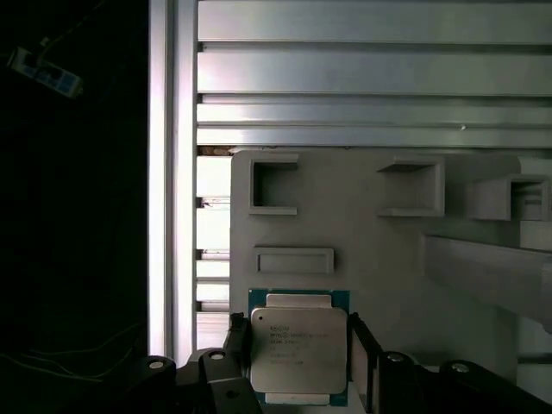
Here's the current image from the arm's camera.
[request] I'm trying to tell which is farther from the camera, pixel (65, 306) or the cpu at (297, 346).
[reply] pixel (65, 306)
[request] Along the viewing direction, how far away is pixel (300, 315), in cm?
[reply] 15.0 cm
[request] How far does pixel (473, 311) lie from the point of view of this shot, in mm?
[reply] 255 mm
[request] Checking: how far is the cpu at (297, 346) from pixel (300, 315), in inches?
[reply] 0.5 in
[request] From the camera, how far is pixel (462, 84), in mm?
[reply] 258 mm
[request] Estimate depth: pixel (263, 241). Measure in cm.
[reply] 25.4 cm
